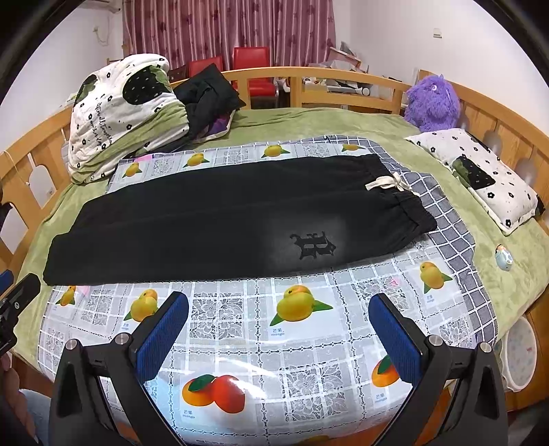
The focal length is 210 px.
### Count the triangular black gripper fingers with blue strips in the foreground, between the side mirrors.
two

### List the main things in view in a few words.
black pants, fruit-print tablecloth, wooden-framed seating, cow-print cushion, purple fluffy object, curtains

### Depth ordering question: the purple plush toy located at (431, 103) in front of the grey checked sheet located at (450, 223) relative to the camera?
no

### 75 cm — is the dark emblem located at (313, 244) closer than that to the camera?
yes

### I'd like to know the distance between the cream drawstring bow located at (389, 183) and the point at (242, 70). Report lengths in cm.
They're about 91.0 cm apart.

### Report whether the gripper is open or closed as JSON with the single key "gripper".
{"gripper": "open"}

### Note to self: check how much farther the wooden rail located at (343, 77) is from the camera than the cream drawstring bow located at (389, 183). Report lengths in cm.
Depth difference is 44.2 cm.

